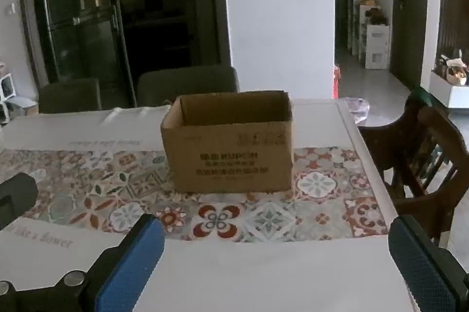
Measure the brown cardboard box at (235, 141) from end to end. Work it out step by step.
True size ≈ 22.4 cm
Endpoints: (163, 144), (291, 140)
Apparent size = √((291 − 163)² + (144 − 140)²) = 128 px
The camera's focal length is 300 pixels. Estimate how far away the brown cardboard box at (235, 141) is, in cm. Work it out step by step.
Depth = focal length × true size ÷ apparent size = 300 × 22.4 ÷ 128 = 52.5 cm
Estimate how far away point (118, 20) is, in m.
1.614
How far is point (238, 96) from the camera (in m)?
0.613
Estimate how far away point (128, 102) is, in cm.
189.1
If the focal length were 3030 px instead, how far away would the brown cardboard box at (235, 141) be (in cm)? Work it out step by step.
Depth = focal length × true size ÷ apparent size = 3030 × 22.4 ÷ 128 = 530.2 cm
